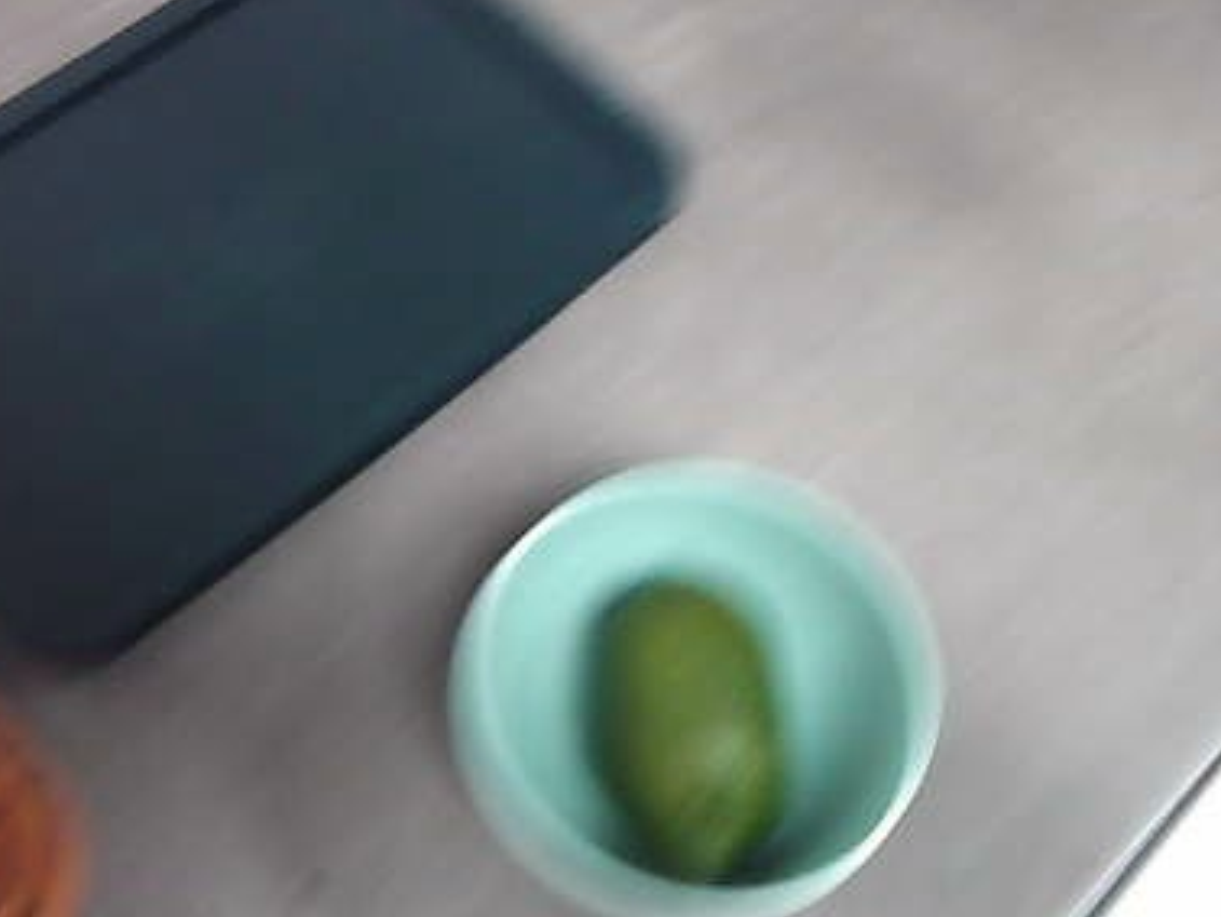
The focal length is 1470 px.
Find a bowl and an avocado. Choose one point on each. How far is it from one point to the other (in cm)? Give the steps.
Bowl: pixel (510, 772), depth: about 37.2 cm
Avocado: pixel (688, 727), depth: about 37.9 cm
Gap in the image plane: about 4.6 cm
Depth gap = 37.9 - 37.2 = 0.7 cm
Total distance = sqrt(gap in the image plane^2 + depth gap^2) = sqrt(4.6^2 + 0.7^2) = 4.7 cm
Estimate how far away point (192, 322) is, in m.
0.453
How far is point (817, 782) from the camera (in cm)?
39.9
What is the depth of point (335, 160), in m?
0.483
